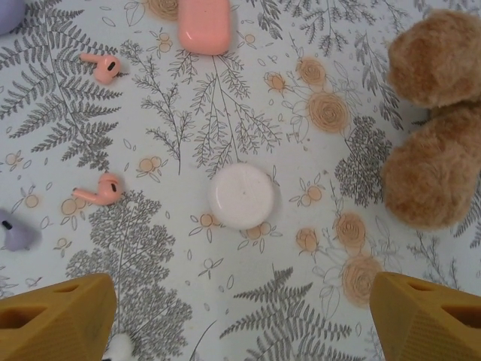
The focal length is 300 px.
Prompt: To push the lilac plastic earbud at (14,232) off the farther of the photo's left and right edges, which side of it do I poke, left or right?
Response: left

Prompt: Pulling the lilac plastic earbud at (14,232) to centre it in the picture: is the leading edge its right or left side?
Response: right

